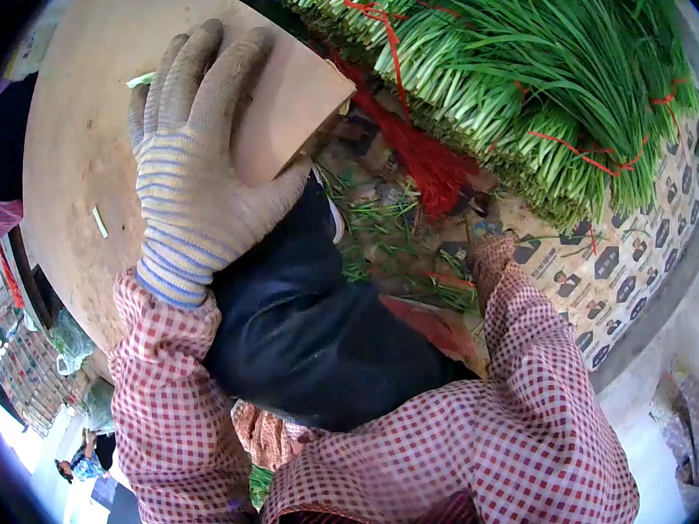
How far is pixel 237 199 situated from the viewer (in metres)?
0.138

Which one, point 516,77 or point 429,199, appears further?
point 429,199

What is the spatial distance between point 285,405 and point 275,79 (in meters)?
0.235

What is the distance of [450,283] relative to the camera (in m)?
0.647

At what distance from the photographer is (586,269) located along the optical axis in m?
0.584

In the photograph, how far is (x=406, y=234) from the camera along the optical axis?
58.7 cm

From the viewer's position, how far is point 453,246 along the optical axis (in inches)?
23.32

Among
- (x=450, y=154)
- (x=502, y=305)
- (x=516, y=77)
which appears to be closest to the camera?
(x=516, y=77)

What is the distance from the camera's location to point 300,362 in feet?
0.630

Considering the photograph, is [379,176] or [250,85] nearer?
[250,85]

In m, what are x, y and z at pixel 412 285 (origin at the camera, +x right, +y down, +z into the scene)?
(0.162, 0.061, 0.678)

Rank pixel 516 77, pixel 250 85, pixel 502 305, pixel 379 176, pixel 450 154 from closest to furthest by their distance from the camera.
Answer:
pixel 250 85
pixel 516 77
pixel 502 305
pixel 450 154
pixel 379 176

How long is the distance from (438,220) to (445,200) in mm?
52

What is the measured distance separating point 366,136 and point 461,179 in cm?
21.6

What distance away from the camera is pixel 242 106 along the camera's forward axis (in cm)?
13.4

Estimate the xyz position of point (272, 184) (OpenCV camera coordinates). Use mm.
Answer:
(-48, -47, 156)

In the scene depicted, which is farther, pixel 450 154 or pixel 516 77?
pixel 450 154

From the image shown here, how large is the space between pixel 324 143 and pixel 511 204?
1.465ft

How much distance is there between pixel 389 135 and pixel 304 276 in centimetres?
37.5

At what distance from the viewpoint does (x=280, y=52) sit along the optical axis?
0.116 meters

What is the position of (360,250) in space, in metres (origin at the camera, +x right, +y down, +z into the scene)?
(0.025, -0.027, 0.634)

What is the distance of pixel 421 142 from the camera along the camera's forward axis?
1.547 ft

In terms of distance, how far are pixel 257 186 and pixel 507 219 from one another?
58.6 cm
